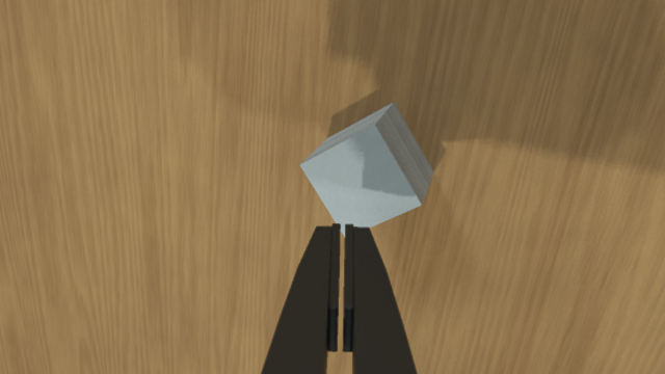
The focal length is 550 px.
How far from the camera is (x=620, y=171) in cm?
15.5

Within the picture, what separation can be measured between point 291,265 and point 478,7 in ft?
0.357

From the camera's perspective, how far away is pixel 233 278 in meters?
0.213

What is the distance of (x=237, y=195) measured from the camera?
0.197m

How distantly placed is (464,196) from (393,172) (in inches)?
1.38

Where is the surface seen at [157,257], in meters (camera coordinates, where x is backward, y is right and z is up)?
(-0.220, -0.071, -0.028)

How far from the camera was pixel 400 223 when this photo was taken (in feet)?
0.596

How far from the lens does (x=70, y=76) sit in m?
0.199

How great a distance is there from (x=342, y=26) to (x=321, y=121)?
3.1cm

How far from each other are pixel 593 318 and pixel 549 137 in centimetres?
6.2

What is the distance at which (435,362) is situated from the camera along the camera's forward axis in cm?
19.9

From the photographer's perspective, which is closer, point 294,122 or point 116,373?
point 294,122

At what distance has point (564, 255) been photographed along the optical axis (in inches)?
6.64

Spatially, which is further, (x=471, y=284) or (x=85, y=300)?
(x=85, y=300)

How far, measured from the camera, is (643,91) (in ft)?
0.476

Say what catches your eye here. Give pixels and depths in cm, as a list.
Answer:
- block (370,170): 15.0 cm

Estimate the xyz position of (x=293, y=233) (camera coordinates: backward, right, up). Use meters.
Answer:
(-0.196, -0.014, -0.017)

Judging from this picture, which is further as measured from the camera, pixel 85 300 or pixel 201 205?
pixel 85 300
